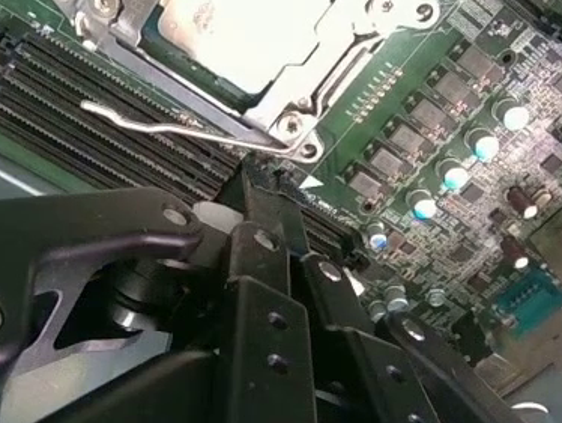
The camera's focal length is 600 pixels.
From the viewpoint of this photo, the surface at <99, 107> is 19.3 centimetres away.
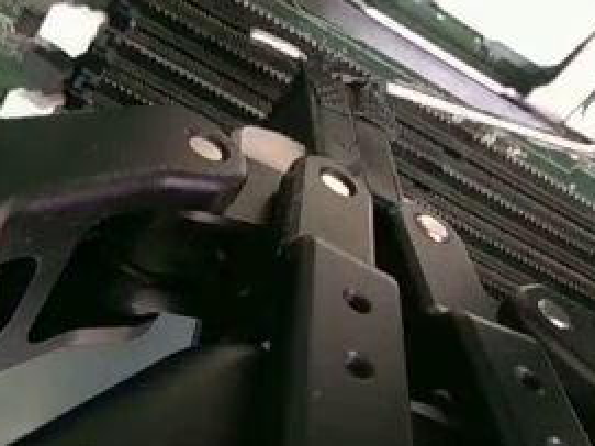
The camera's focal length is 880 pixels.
From the viewpoint of this photo, the surface at <80, 337> is 10.5 centimetres away.
